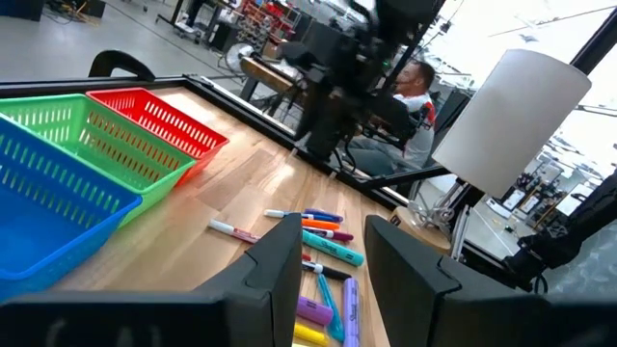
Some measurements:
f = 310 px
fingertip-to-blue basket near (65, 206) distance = 27.4 cm
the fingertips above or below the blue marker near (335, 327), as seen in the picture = above
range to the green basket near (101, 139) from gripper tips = 36.6 cm
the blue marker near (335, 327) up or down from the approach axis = down
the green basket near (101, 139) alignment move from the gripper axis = left by 25.7 cm / down by 2.8 cm
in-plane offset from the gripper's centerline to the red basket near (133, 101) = left by 26.8 cm / up by 0.4 cm
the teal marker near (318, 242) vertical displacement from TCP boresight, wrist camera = down by 18.7 cm
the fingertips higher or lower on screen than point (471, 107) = lower
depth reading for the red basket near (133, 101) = 44.8 cm
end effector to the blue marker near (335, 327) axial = 15.7 cm
